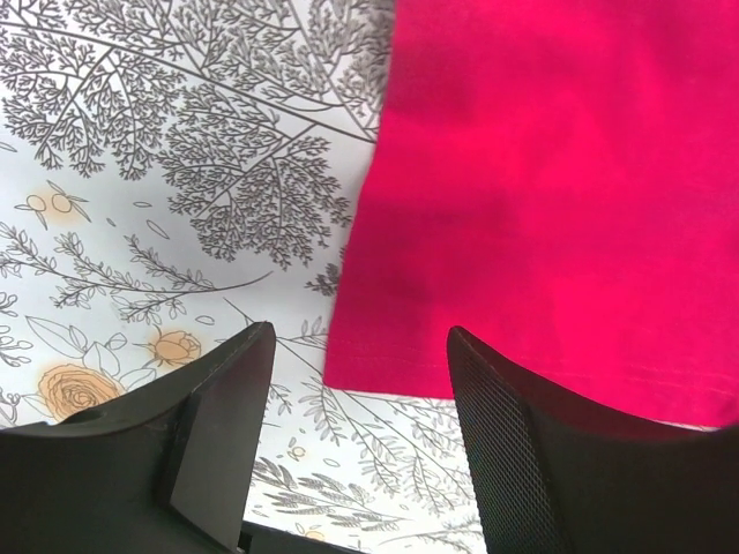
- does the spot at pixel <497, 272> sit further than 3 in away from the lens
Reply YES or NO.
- YES.
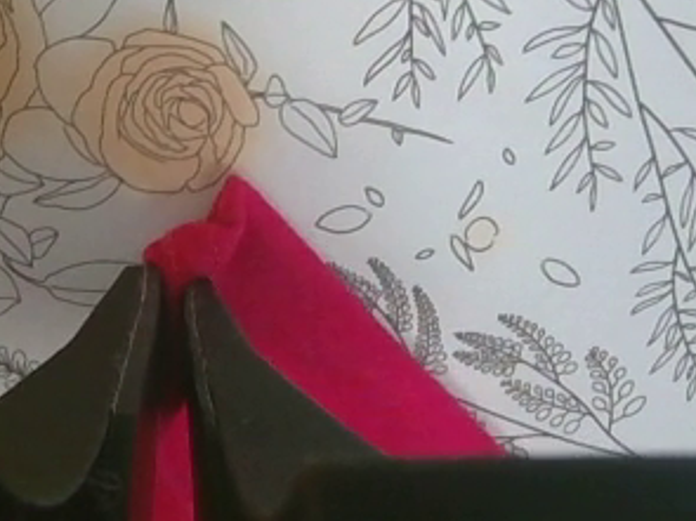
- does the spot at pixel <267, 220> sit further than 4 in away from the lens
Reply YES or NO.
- YES.
